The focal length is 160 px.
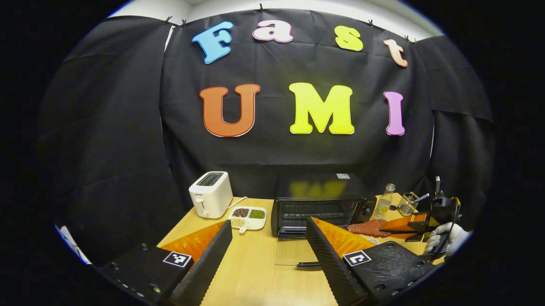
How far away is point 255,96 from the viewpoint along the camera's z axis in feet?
2.274

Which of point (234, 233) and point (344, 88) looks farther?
point (344, 88)

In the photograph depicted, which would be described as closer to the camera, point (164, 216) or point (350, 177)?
point (350, 177)

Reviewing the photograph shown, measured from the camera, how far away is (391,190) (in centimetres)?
43.4

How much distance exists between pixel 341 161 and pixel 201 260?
78.8 cm

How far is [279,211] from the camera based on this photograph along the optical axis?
42.3cm

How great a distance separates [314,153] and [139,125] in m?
0.849

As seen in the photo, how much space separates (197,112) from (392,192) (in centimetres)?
93.8

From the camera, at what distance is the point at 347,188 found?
0.448 m

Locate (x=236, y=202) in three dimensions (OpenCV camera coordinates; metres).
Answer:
(-0.163, 0.255, 0.664)

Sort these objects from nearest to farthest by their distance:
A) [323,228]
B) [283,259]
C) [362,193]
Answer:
[323,228] < [283,259] < [362,193]

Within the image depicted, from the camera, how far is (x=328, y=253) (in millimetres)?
80

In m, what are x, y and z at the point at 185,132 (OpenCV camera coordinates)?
(-0.436, -0.119, 0.690)

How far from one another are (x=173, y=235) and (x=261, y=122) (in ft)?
2.191

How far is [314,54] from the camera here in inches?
24.98

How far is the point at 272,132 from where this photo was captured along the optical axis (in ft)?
2.387

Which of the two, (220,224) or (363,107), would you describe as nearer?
(220,224)

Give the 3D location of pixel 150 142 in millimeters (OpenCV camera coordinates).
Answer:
(-572, -58, 565)

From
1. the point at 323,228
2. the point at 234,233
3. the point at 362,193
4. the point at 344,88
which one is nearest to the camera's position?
the point at 323,228

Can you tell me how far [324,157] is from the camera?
29.32 inches

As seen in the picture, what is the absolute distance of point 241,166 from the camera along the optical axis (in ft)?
2.475

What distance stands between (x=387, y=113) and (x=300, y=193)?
700 mm

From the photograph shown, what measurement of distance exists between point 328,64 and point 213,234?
2.850ft
